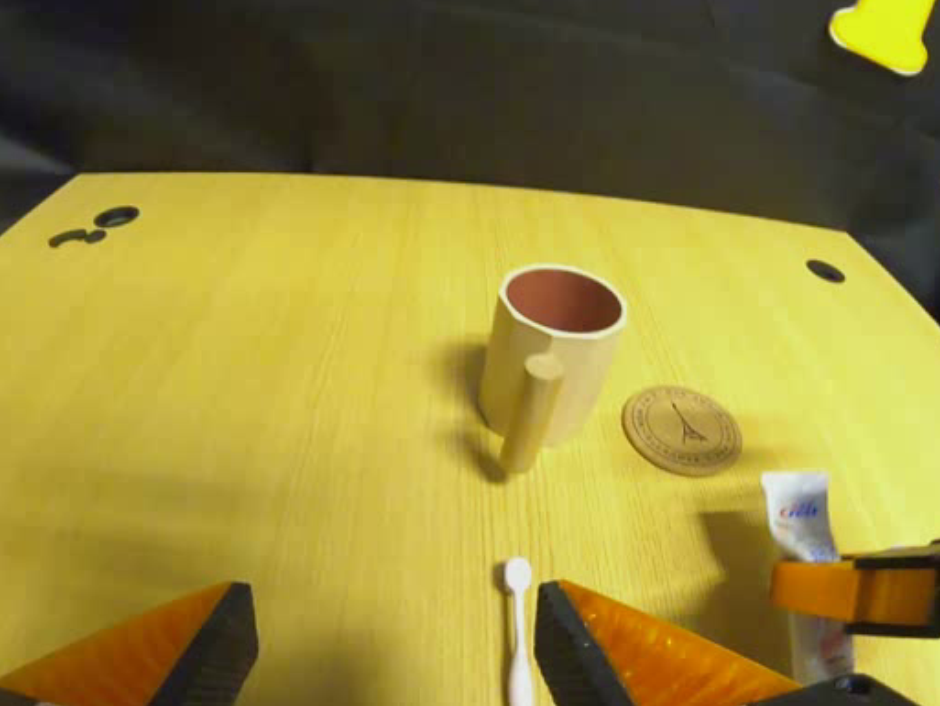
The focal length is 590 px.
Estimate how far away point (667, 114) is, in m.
0.58
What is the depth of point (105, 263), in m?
0.52
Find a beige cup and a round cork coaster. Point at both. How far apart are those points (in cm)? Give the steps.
Beige cup: at (557, 305), depth ~ 38.1 cm
Round cork coaster: at (678, 424), depth ~ 38.2 cm
Gap in the image plane ~ 13.2 cm
Depth gap = 38.2 - 38.1 = 0.1 cm
Straight-line distance = sqrt(gap in the image plane**2 + depth gap**2) = sqrt(13.2**2 + 0.1**2) = 13.2 cm
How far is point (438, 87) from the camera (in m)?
0.58
